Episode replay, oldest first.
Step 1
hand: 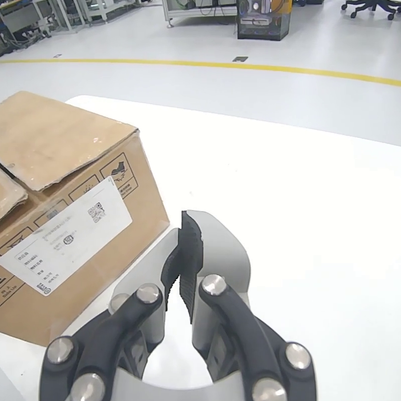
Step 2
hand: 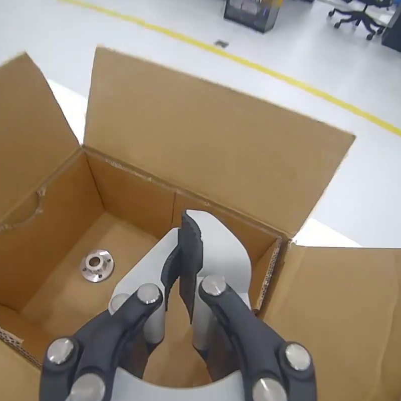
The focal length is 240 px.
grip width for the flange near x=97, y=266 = 2.2 in
